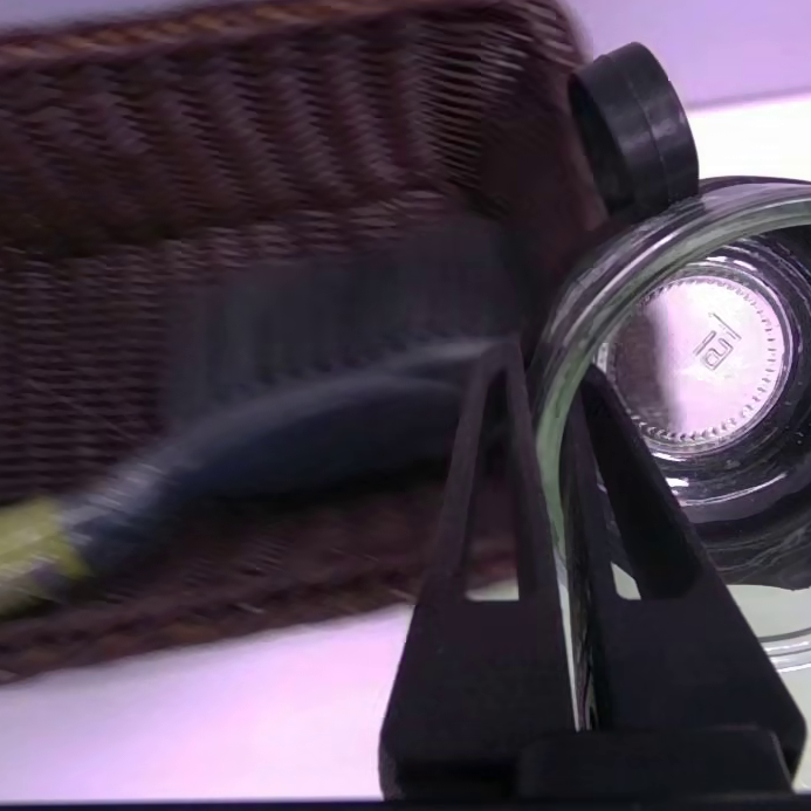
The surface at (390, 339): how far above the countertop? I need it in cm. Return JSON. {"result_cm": 7.5}
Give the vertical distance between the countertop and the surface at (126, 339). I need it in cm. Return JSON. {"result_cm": 2.5}
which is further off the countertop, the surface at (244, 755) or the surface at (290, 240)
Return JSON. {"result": "surface at (290, 240)"}
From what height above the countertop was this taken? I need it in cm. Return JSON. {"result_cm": 31.8}
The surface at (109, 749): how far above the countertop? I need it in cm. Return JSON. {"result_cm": 0.0}
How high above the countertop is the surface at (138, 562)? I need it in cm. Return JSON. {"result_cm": 8.6}
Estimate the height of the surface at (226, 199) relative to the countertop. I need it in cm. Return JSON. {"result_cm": 4.2}
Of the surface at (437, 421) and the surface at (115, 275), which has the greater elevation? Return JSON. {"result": "surface at (437, 421)"}
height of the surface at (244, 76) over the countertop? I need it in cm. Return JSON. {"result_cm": 10.1}
